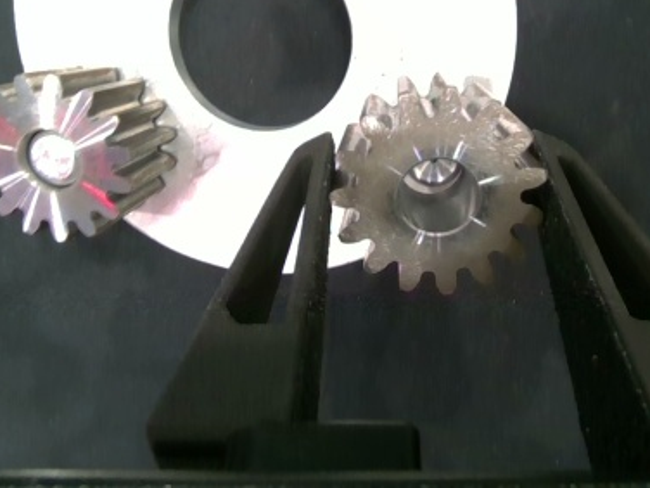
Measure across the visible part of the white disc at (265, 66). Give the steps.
Physical size ≈ 13.6 cm
Endpoints: (25, 66), (512, 66)
Apparent size = 512 - 25 = 487 px
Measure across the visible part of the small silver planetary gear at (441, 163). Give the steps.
Physical size ≈ 3.6 cm
Endpoints: (428, 270), (451, 88)
Apparent size = √((451 - 428)² + (270 - 88)²) = 183 px
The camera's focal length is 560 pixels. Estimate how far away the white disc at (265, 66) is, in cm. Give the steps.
Depth = focal length · physical size / apparent size = 560 · 13.6 / 487 = 15.6 cm
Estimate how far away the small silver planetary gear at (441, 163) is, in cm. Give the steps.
Depth = focal length · physical size / apparent size = 560 · 3.6 / 183 = 11.0 cm
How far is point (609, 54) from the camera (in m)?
0.153
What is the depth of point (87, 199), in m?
0.136
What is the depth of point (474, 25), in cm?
14.8
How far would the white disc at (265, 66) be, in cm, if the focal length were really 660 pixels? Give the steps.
Depth = focal length · physical size / apparent size = 660 · 13.6 / 487 = 18.4 cm
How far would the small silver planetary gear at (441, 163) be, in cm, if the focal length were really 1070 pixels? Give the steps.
Depth = focal length · physical size / apparent size = 1070 · 3.6 / 183 = 21.0 cm
